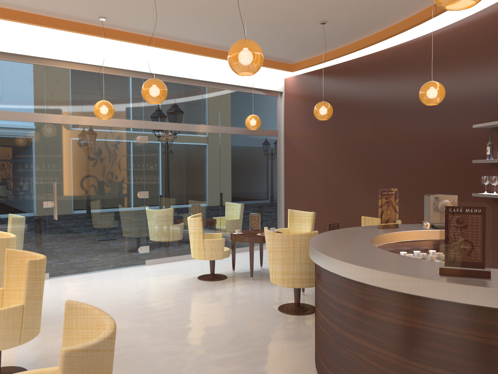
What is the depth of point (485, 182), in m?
5.391
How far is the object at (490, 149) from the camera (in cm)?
536.2
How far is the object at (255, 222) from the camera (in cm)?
722.3
